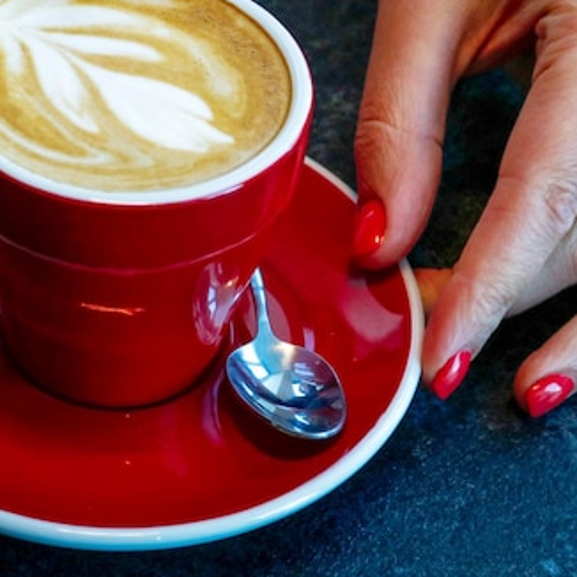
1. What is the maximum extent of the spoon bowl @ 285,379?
1.6 in
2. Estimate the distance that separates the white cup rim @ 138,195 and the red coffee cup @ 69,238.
0.7 in
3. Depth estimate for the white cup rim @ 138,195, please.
15.7 in
